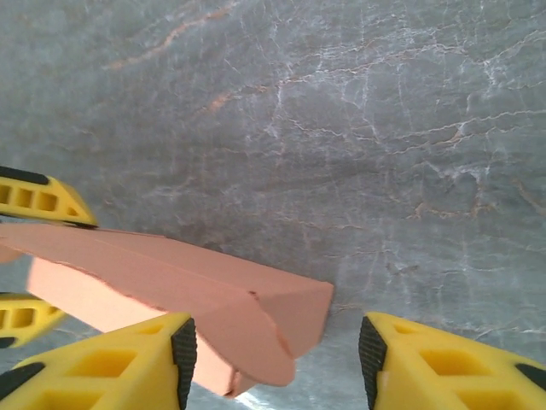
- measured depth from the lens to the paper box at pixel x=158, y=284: 140 millimetres
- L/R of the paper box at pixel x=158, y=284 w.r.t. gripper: left
